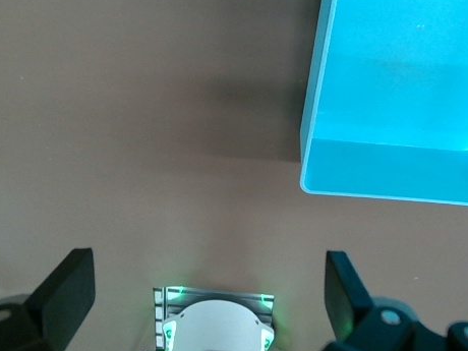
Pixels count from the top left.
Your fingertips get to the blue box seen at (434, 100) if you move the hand 24.6 cm right, 4.5 cm up and 30.8 cm forward.
